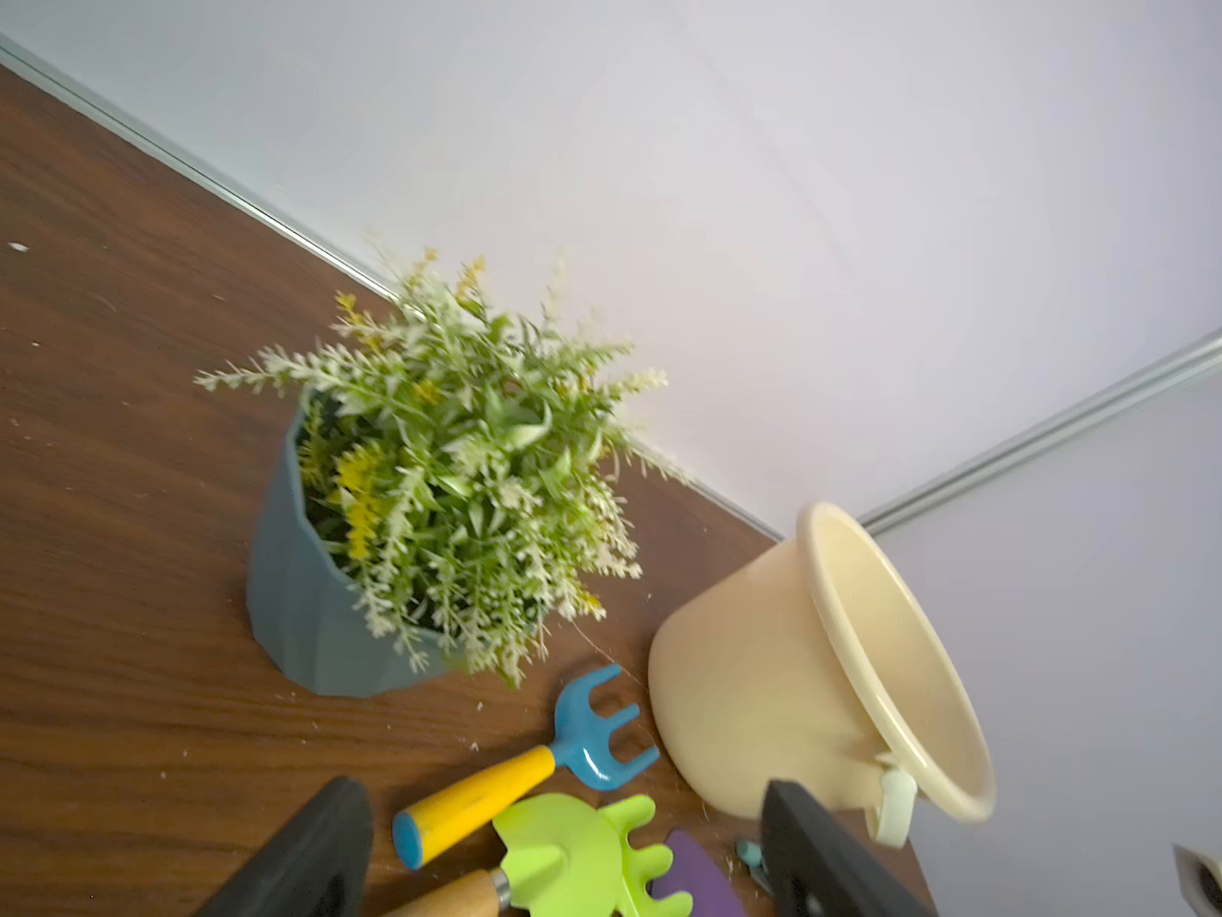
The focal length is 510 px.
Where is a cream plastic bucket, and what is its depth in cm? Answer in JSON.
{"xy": [805, 682], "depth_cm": 33.1}
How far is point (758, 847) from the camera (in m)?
0.44
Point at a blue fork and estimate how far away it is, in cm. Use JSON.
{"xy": [469, 804], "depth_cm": 27.6}
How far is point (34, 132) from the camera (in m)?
0.33
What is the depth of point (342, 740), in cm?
27.0
